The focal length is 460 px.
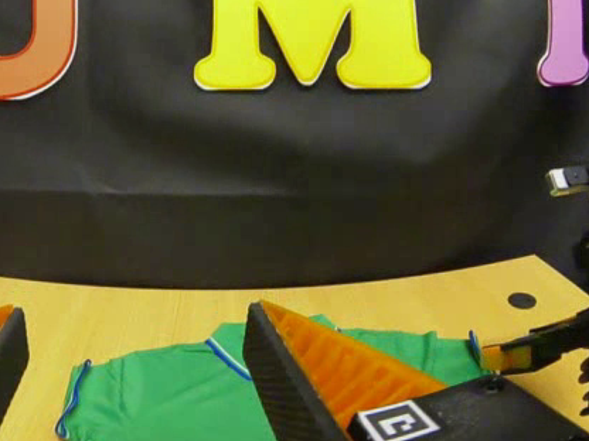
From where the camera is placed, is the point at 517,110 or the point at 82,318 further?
the point at 517,110

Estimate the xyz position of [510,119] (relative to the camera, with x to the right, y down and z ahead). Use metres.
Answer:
(0.349, -0.151, 0.640)

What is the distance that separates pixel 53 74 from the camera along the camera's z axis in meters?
0.514

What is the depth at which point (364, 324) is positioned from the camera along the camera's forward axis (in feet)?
2.020

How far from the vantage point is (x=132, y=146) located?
57.2cm

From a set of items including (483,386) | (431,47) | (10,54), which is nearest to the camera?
(483,386)

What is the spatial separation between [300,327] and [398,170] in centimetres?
54.4

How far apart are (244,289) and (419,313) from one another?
0.273 metres

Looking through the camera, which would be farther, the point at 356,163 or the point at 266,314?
the point at 356,163

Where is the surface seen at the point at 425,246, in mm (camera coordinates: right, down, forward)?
(219, 56, 734)

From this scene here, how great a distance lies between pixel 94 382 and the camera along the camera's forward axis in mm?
448

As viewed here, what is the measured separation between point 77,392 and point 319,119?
481 mm

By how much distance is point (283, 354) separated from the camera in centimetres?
12.8

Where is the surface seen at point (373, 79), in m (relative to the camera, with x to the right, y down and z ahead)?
(0.116, -0.209, 0.592)

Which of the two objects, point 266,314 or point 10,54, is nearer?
point 266,314

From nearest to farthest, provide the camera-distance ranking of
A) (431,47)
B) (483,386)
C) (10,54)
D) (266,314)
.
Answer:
(483,386)
(266,314)
(10,54)
(431,47)

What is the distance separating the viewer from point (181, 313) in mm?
616

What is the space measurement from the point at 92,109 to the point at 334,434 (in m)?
0.577

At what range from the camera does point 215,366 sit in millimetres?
516

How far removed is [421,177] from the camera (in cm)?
66.9

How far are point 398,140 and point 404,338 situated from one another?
0.308 meters

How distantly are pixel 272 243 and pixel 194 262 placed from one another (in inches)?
4.69

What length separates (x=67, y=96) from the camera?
529 mm
